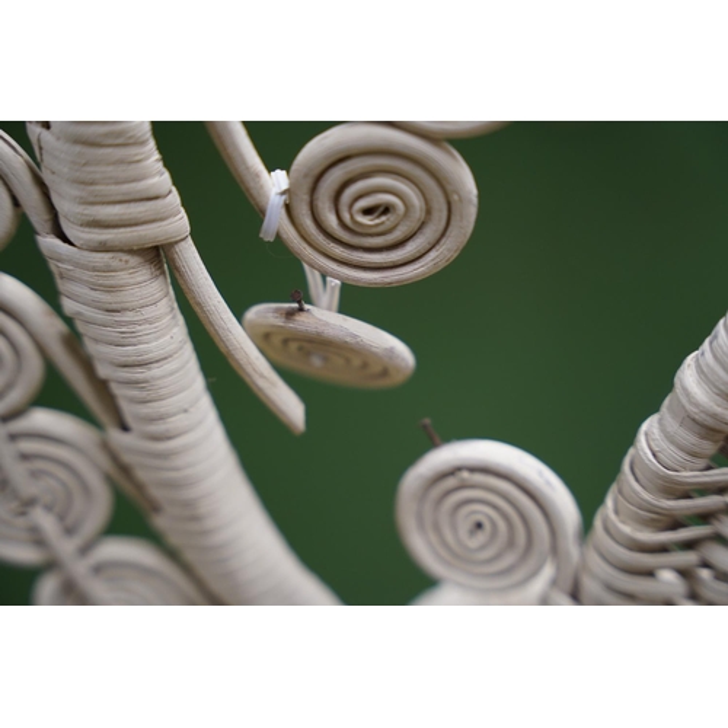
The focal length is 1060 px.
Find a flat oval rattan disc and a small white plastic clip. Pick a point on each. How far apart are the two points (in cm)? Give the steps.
Flat oval rattan disc: pixel (329, 345), depth ≈ 32.5 cm
Small white plastic clip: pixel (275, 204), depth ≈ 29.9 cm
Difference in the image plane ≈ 4.2 cm
Depth difference = 32.5 - 29.9 = 2.6 cm
Distance = √(difference in the image plane² + depth difference²) = √(4.2² + 2.6²) = 4.9 cm
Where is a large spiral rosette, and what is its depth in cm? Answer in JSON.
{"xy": [379, 204], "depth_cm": 29.7}
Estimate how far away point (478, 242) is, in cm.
30.8
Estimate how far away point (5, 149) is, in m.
0.299
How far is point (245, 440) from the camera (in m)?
0.369
